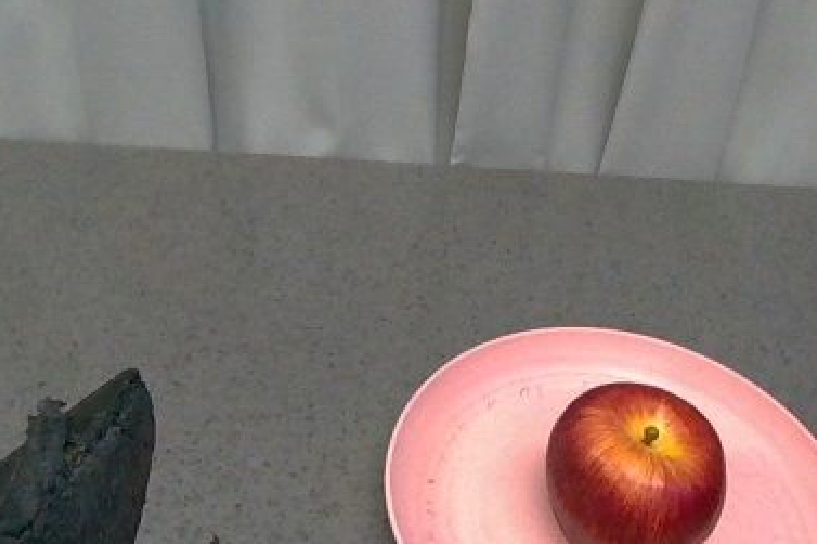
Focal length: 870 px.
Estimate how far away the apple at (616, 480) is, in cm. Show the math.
True size ≈ 7.6 cm
Endpoints: (547, 480), (724, 480)
Size in the image = 724 - 547 = 177 px
Distance from the camera = focal length · true size / size in the image = 870 · 7.6 / 177 = 37.4 cm
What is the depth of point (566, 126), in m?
0.71
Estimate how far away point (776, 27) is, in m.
0.66
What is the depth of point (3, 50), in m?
0.69
